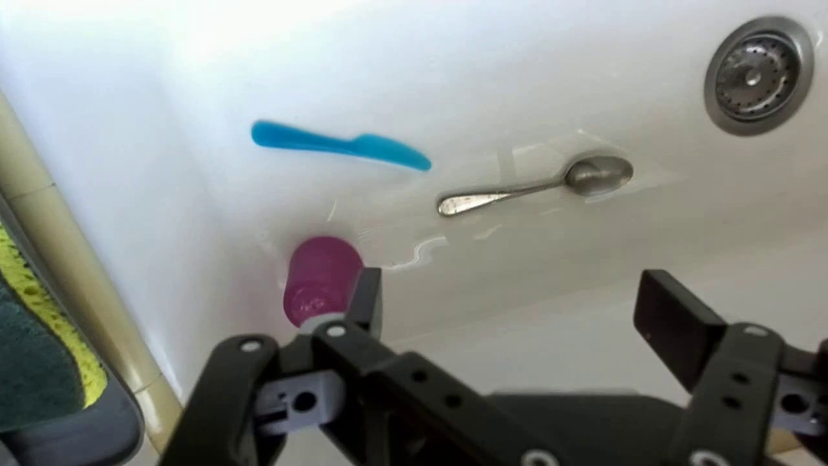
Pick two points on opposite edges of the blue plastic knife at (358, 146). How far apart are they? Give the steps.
Real size ~ 17.1 cm
Edges: (250, 130), (426, 156)
Size in pixels = sqrt((426 - 250)**2 + (156 - 130)**2) = 178 px
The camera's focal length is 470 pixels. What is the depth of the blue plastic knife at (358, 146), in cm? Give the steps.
Distance = focal length * real size / size in pixels = 470 * 17.1 / 178 = 45.2 cm
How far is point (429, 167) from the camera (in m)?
0.478
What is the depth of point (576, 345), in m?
0.486
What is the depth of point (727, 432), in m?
0.075
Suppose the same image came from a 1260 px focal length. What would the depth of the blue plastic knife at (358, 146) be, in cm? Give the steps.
Distance = focal length * real size / size in pixels = 1260 * 17.1 / 178 = 121.0 cm
